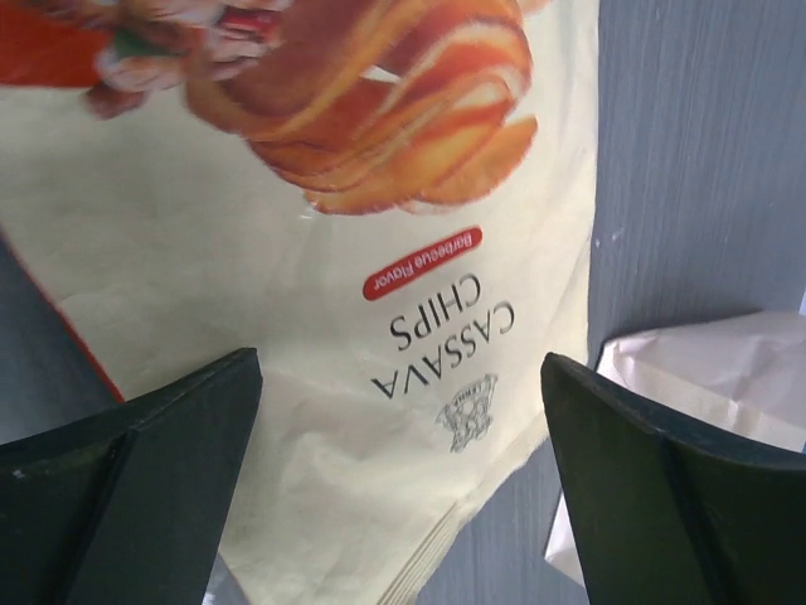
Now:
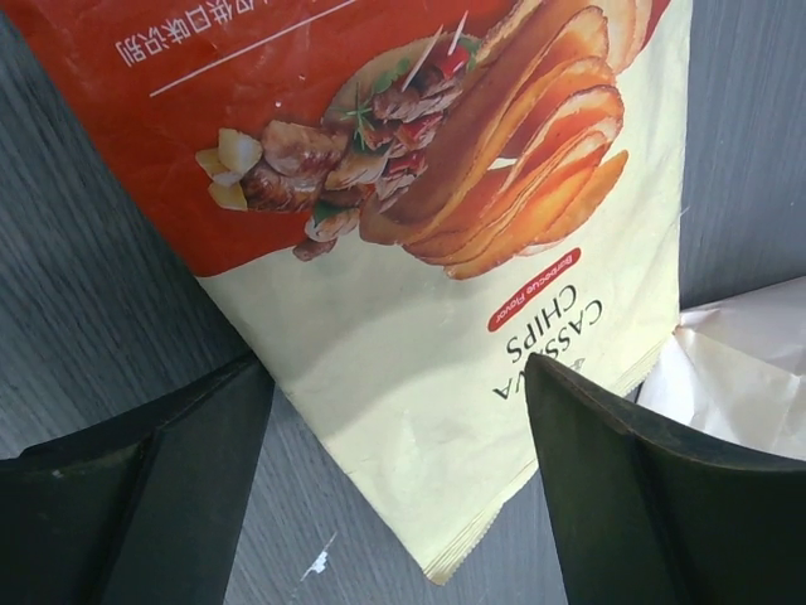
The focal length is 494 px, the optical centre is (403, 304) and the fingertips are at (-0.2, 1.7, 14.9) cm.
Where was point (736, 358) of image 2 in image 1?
[674, 384]
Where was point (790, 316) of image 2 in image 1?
[728, 346]
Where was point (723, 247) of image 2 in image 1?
[660, 276]
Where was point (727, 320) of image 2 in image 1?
[665, 348]
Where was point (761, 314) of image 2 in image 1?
[700, 343]
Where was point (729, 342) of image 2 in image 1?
[668, 368]
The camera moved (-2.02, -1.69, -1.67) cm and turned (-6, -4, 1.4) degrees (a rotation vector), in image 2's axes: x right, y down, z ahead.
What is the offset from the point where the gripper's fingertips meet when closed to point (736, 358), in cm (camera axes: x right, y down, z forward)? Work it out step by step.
In image 1: (674, 384)
Lens distortion: small
With the camera's turn undone = (674, 384) rotated by (6, 4, -1.4) degrees = (719, 327)
Parallax in y = 327 - 358 = -31 px
Pixels from centre = 327 - 304 = 23 px
Depth = (focal length * move down - pixels from centre * move ahead) / parallax = (494 * (-1.69) - 23 * (-1.67)) / (-31) = (-834.86 - (-38.41)) / (-31) = -796.45 / (-31) = 25.7 cm
Right of the camera ~ 17.6 cm
Down from the camera ~ 2.8 cm
Offset = (right, down, depth) - fingertips = (17.6, 2.8, 25.7) - (-0.2, 1.7, 14.9) = (17.8, 1.1, 10.8) cm
If I closed now, would that point be between the fingertips? no
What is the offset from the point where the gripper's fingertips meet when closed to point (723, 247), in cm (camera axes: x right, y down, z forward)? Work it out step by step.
In image 1: (660, 276)
Lens distortion: small
With the camera's turn undone = (660, 276) rotated by (6, 4, -1.4) degrees = (708, 214)
Parallax in y = 214 - 247 = -33 px
Pixels from centre = 214 - 304 = -90 px
Depth = (focal length * move down - pixels from centre * move ahead) / parallax = (494 * (-1.69) - (-90) * (-1.67)) / (-33) = (-834.86 - 150.3) / (-33) = -985.16 / (-33) = 29.9 cm
Right of the camera ~ 19.7 cm
Down from the camera ~ -3.5 cm
Offset = (right, down, depth) - fingertips = (19.7, -3.5, 29.9) - (-0.2, 1.7, 14.9) = (19.9, -5.2, 15.0) cm
If I closed now, would that point be between the fingertips? no
